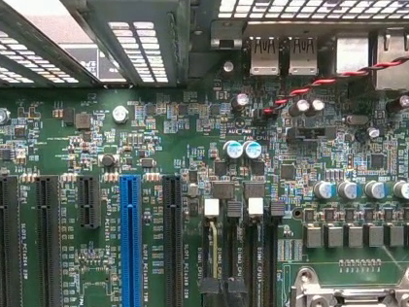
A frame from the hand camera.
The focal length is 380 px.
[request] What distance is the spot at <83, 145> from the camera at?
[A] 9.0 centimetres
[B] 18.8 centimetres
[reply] B
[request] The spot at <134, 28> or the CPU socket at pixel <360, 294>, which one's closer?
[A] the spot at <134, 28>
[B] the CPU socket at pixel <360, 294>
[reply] A
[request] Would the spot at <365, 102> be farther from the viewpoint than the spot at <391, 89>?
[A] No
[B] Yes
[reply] B
